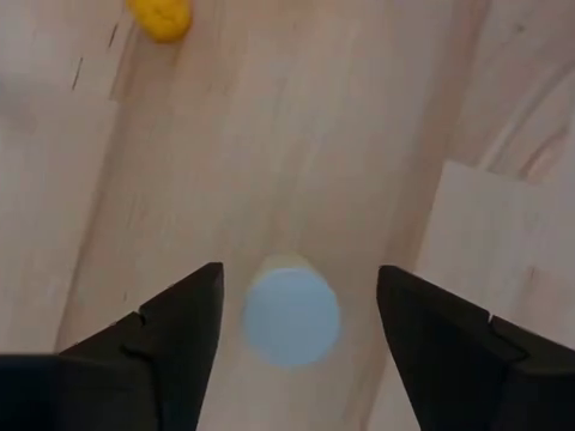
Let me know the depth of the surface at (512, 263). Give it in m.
About 0.172 metres.
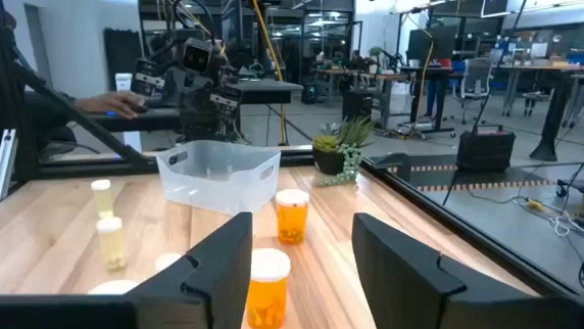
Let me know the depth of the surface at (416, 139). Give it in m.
About 4.241 metres.
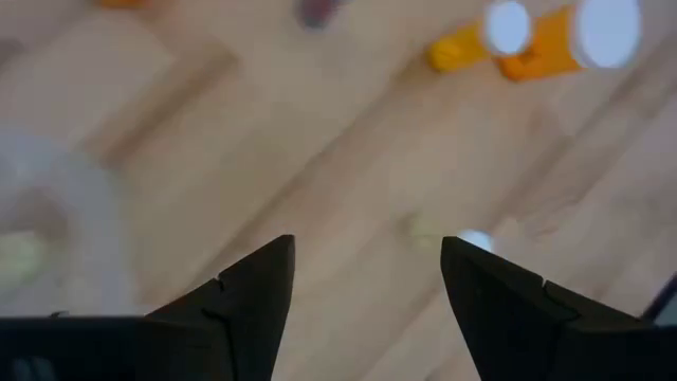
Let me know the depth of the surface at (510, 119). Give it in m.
About 0.264 metres.
